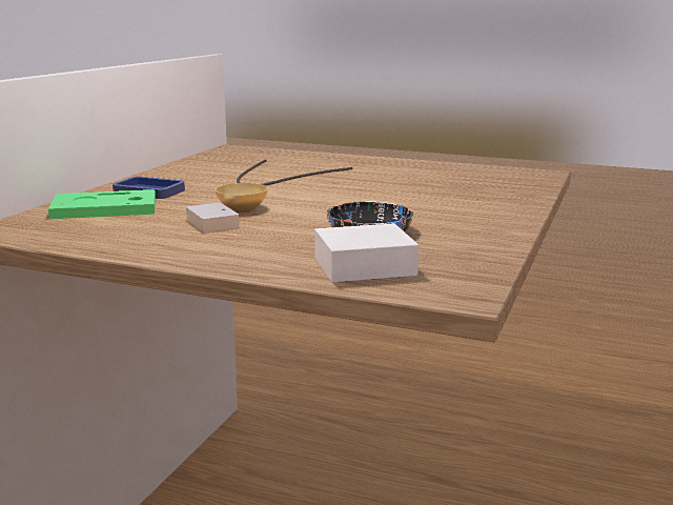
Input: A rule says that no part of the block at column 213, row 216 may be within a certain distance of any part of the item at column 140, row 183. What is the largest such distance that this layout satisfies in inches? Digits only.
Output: 6
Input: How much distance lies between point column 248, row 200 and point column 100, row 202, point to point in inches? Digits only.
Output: 10
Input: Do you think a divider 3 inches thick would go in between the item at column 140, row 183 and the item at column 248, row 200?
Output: yes
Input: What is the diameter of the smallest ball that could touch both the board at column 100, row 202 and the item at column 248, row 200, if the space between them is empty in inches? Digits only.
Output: 4
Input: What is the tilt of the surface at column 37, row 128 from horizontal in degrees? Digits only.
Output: 90
